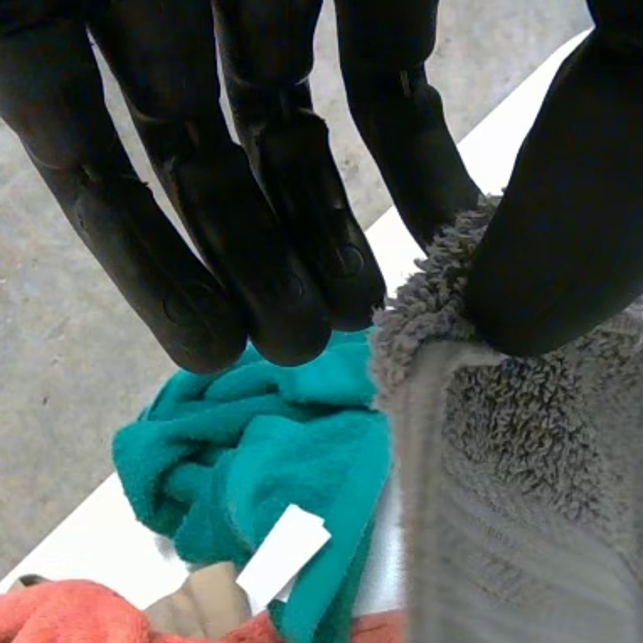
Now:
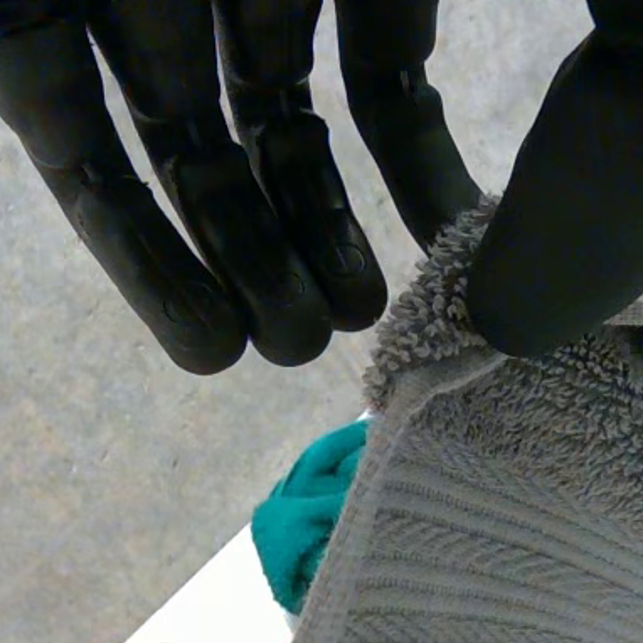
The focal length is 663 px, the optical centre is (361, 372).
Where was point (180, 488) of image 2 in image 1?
[52, 426]
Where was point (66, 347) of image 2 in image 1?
out of view
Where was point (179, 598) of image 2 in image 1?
[55, 536]
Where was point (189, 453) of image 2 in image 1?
[60, 390]
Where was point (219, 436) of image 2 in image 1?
[92, 372]
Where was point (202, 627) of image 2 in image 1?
[76, 559]
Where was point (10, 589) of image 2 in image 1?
out of view
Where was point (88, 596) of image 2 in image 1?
out of view
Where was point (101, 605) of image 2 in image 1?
out of view
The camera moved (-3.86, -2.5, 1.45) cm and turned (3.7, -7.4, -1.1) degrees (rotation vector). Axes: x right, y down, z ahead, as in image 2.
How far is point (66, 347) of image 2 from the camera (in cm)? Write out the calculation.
In image 1: out of view, so can't triangulate
Depth: about 59.5 cm
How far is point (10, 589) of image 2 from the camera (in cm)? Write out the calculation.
In image 1: out of view, so can't triangulate
Depth: about 59.7 cm
